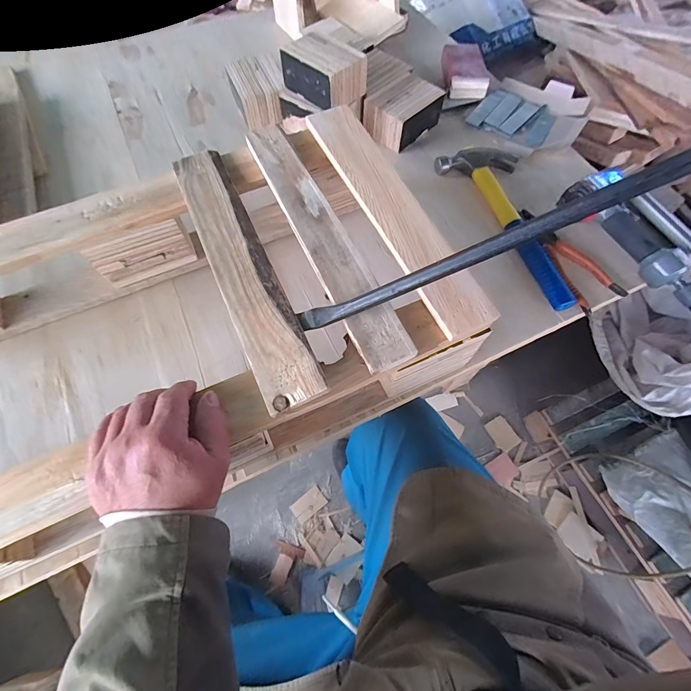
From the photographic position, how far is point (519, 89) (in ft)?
2.41

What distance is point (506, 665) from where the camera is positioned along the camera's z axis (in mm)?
274

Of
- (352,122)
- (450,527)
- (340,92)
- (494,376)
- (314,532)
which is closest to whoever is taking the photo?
(450,527)

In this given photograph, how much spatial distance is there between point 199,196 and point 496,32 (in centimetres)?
127.8

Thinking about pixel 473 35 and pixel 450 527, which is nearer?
pixel 450 527

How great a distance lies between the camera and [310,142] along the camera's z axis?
0.49 m

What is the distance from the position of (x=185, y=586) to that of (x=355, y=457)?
375mm

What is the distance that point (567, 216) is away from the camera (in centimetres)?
26.2

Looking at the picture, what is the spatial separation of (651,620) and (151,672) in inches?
45.88

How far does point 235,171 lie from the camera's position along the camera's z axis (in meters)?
0.47

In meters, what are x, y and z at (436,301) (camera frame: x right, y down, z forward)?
(0.096, -0.046, 0.385)

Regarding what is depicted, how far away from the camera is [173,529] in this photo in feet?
0.92

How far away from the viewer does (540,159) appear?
25.95 inches

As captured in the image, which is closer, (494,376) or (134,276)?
(134,276)

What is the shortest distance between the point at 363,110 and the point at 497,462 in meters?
0.95

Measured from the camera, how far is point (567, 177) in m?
0.64

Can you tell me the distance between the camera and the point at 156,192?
45.9 cm

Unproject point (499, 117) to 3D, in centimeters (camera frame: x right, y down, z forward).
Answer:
(29.4, -43.7, 69.6)

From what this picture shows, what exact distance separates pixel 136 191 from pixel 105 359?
228 mm

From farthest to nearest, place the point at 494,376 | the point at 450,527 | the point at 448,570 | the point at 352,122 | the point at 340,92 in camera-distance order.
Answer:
the point at 494,376
the point at 340,92
the point at 352,122
the point at 450,527
the point at 448,570

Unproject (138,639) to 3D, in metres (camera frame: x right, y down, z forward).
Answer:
(-0.142, 0.201, 0.249)

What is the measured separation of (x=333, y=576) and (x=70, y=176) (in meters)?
1.03

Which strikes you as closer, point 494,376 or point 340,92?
point 340,92
